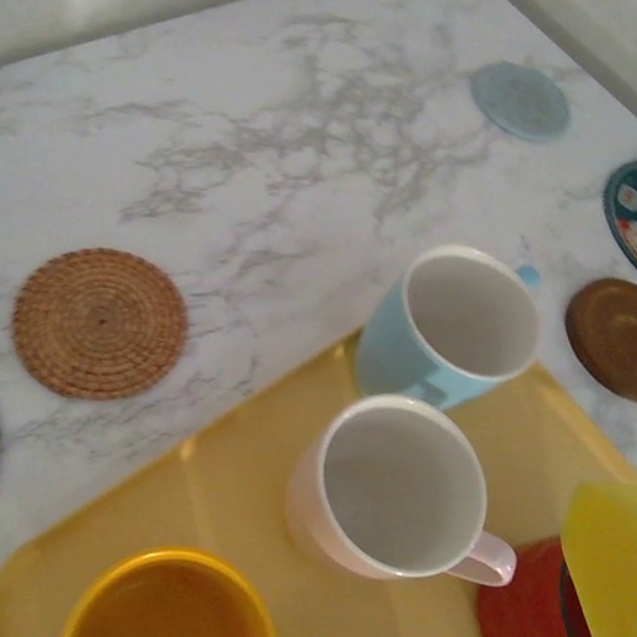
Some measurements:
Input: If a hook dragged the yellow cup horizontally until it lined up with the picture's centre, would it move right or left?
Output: Right
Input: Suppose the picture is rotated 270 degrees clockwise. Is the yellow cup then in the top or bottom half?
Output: Bottom
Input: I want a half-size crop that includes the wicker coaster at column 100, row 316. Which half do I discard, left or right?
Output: Right
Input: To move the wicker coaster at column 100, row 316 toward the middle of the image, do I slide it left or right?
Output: Right
